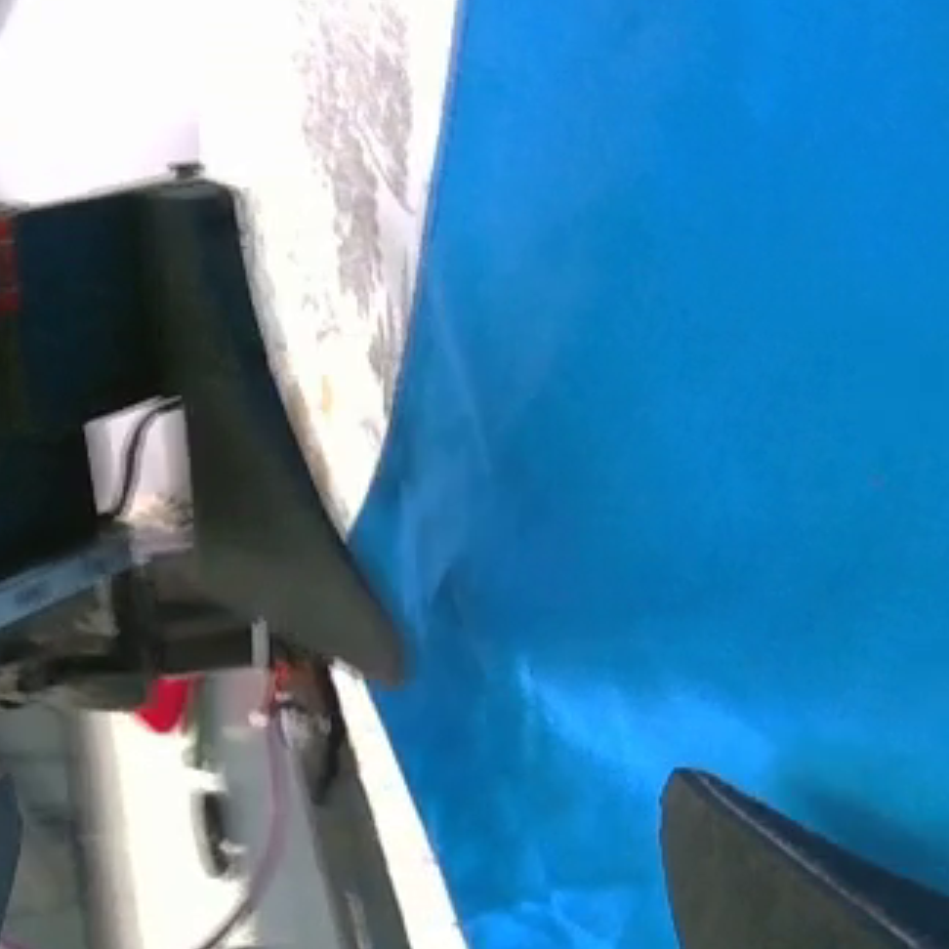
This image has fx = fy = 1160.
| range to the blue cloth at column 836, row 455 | 13.8 centimeters. |
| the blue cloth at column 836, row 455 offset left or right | Right 6.0 centimeters. |
